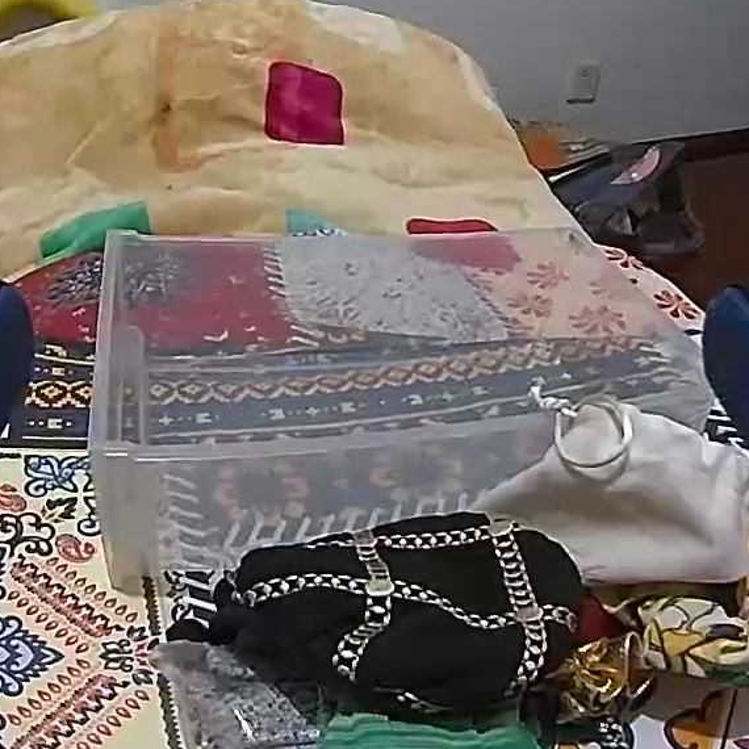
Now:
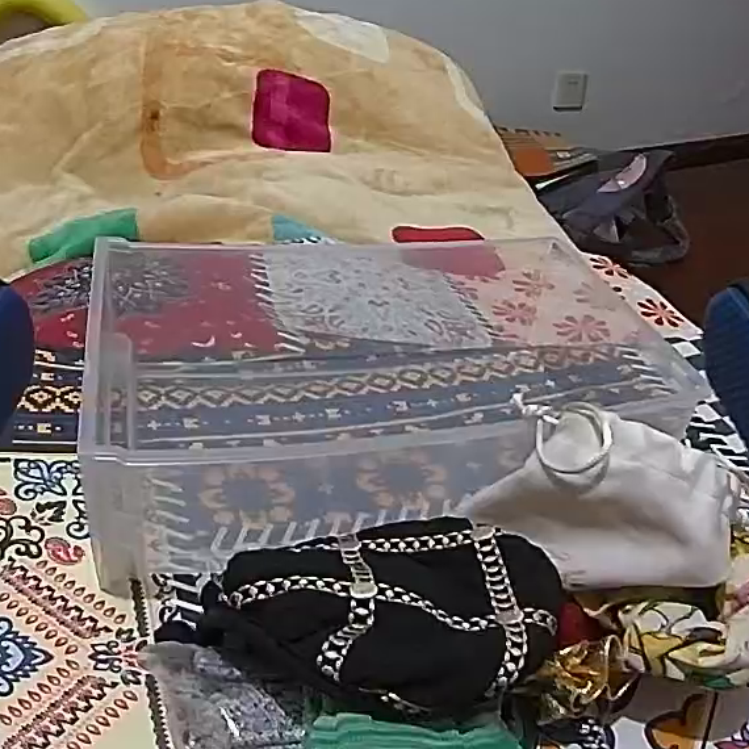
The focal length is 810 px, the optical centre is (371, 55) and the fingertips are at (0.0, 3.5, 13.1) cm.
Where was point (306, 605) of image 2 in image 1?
[321, 603]
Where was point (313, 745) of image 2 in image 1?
[328, 746]
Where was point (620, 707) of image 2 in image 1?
[640, 705]
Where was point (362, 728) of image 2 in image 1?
[378, 728]
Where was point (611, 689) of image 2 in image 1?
[631, 687]
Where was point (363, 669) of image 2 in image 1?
[379, 668]
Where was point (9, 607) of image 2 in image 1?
[19, 605]
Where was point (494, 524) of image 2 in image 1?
[512, 519]
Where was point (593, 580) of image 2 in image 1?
[612, 575]
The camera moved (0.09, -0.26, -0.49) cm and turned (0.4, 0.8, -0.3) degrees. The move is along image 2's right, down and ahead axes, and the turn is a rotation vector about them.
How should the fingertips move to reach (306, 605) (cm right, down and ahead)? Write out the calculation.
In image 1: (321, 603)
Lens distortion: too large to triangulate
Estimated depth ≈ 19.9 cm
Right of the camera ≈ -1.9 cm
Down from the camera ≈ 16.3 cm
Offset = (right, down, depth) − fingertips = (-1.9, 16.3, 19.9) − (0.0, 3.5, 13.1) = (-1.9, 12.8, 6.8) cm
Between the fingers? no
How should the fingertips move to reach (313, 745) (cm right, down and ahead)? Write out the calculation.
In image 1: (328, 746)
Lens distortion: too large to triangulate
Estimated depth ≈ 16.0 cm
Right of the camera ≈ -1.6 cm
Down from the camera ≈ 18.8 cm
Offset = (right, down, depth) − fingertips = (-1.6, 18.8, 16.0) − (0.0, 3.5, 13.1) = (-1.6, 15.3, 2.9) cm
Between the fingers? no
